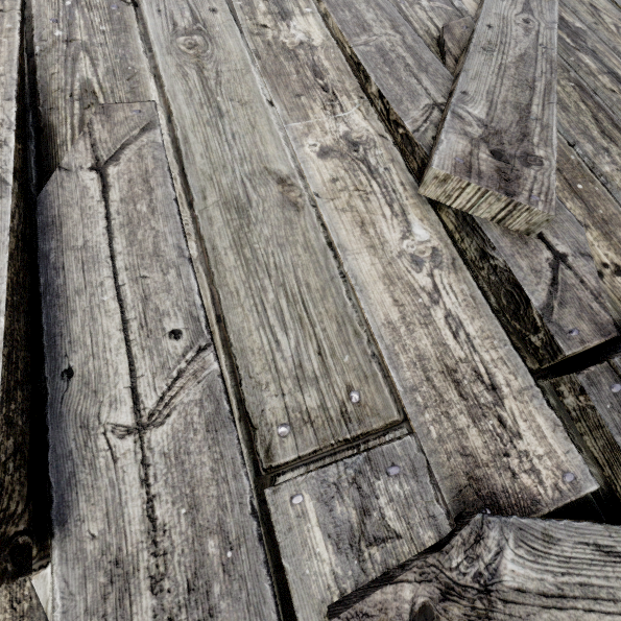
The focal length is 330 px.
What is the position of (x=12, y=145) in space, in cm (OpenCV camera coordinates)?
(-125, -69, 138)

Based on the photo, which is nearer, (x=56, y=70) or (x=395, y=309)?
(x=395, y=309)

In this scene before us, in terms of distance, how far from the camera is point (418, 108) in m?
1.86

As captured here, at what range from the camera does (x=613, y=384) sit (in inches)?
49.9

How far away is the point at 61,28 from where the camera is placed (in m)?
1.88

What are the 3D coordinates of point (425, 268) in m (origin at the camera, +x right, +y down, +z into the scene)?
(0.52, -0.19, 1.52)

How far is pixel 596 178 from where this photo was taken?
2.00m

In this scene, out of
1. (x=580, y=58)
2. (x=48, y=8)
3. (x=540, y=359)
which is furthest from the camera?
(x=580, y=58)

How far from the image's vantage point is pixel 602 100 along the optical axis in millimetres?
2359

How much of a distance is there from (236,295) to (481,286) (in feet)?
3.71

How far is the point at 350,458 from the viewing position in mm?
1158

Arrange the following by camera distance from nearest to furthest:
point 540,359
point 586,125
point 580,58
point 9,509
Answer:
1. point 9,509
2. point 540,359
3. point 586,125
4. point 580,58

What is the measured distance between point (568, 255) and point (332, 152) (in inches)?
48.1

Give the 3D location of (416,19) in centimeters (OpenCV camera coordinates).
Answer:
(80, -219, 246)

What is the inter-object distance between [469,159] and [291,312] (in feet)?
3.48

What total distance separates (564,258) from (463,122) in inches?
31.6

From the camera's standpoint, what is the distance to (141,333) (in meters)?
1.23

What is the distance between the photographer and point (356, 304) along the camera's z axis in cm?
144

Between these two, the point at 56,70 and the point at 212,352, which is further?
the point at 56,70

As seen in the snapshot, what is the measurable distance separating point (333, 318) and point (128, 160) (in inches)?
47.1

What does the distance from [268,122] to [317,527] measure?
1883mm

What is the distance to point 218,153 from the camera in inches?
65.7

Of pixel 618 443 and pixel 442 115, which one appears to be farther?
pixel 442 115
